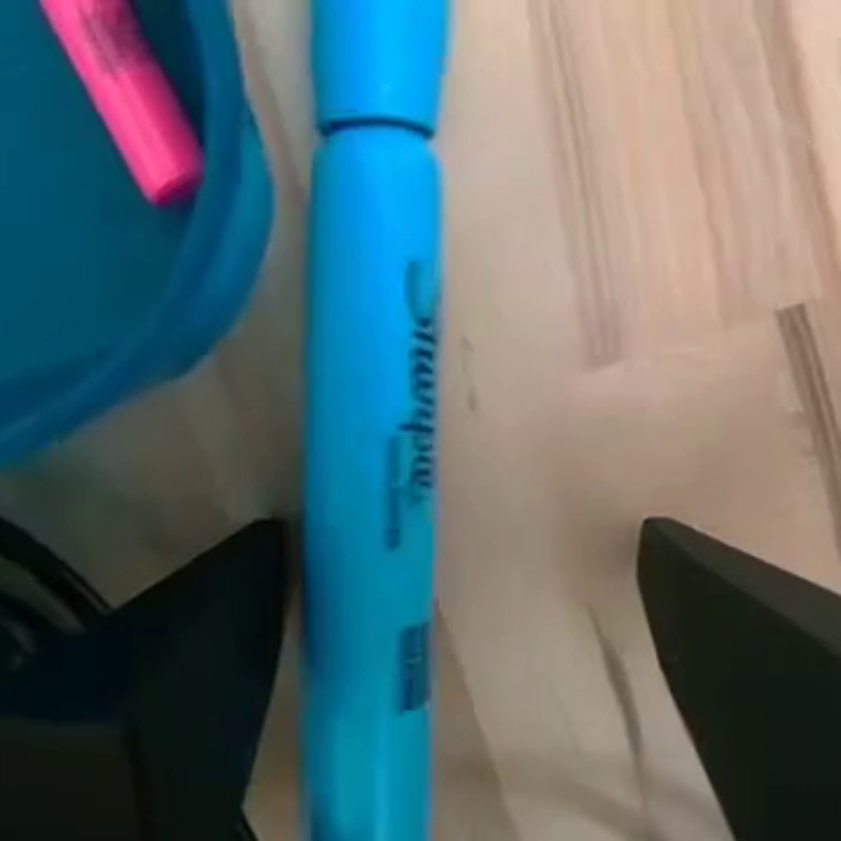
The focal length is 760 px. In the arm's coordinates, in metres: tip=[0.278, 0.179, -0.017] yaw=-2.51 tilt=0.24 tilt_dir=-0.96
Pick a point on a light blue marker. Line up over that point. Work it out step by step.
Light blue marker: pixel (374, 470)
Going straight down, the gripper lands at: (470, 559)
Error right in the image: about -0.013 m
Error up in the image: about 0.017 m
Image right, in the arm's axes = (cos(yaw), sin(yaw)) = (cos(-2.51), sin(-2.51)) = (-0.807, -0.590)
Image up, in the arm's axes = (-sin(yaw), cos(yaw)) = (0.590, -0.807)
Move = error right * image right + error up * image up = -0.013 * (-0.807, -0.590) + 0.017 * (0.590, -0.807) = (0.021, -0.006) m
Target = tip + move = (0.278, 0.179) + (0.021, -0.006) = (0.299, 0.173) m
Distance to move = sqrt(0.021^2 + (-0.006)^2) = 0.022 m
Lined up to begin with (within 0.02 m)? 0.022 >= 0.02, so no
